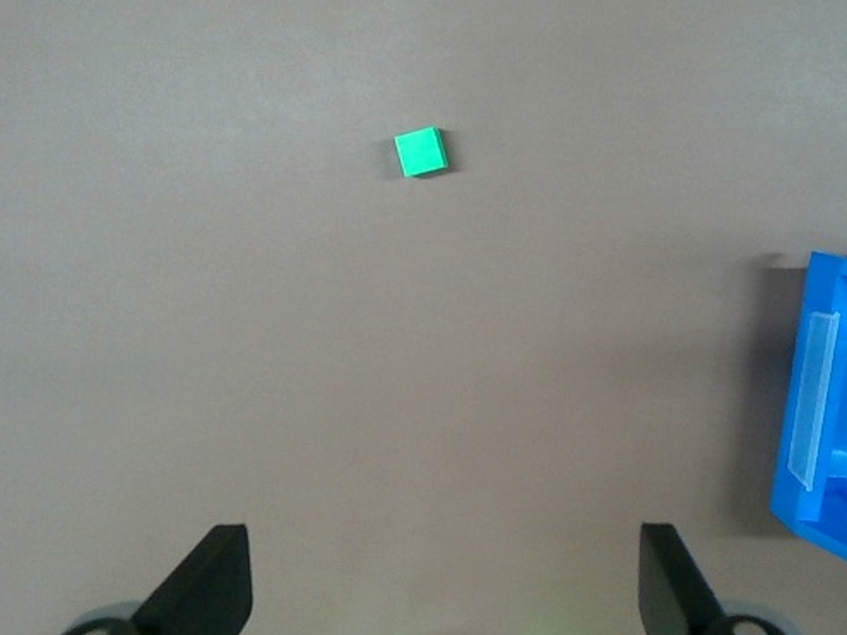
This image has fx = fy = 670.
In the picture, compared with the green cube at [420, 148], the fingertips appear lower.
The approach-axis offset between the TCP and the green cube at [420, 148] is 40.6cm.
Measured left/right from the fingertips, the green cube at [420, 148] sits 4.7cm left.
